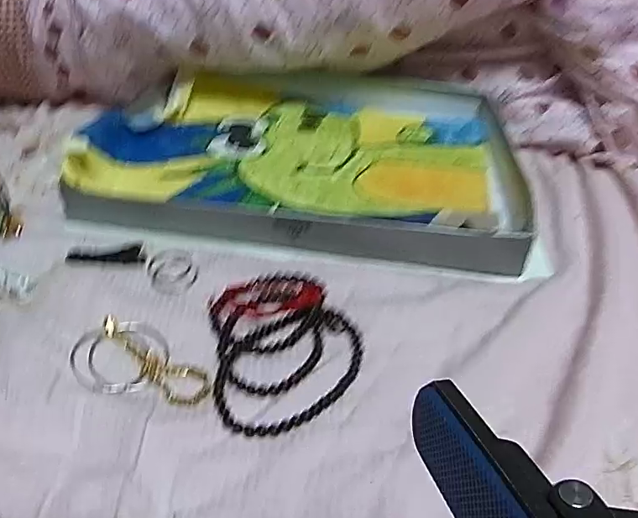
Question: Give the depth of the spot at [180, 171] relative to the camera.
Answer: Approximately 43.0 cm.

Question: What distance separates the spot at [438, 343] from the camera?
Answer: Approximately 28.9 cm.

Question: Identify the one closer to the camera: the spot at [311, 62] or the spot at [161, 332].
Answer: The spot at [161, 332].

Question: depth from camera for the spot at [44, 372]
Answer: Approximately 24.5 cm.

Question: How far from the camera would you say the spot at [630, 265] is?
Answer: Approximately 33.5 cm.

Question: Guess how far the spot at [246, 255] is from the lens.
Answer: Approximately 34.8 cm.

